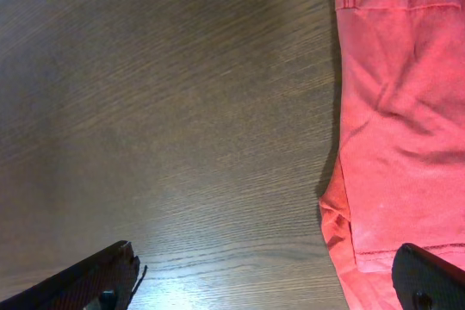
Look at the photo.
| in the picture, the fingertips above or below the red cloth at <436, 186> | Below |
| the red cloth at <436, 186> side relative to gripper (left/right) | Right |
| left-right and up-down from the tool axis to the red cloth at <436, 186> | Right: 4.6 inches, down: 1.1 inches |
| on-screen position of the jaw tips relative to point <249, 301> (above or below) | Above |
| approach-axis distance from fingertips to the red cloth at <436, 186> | 3.7 inches |
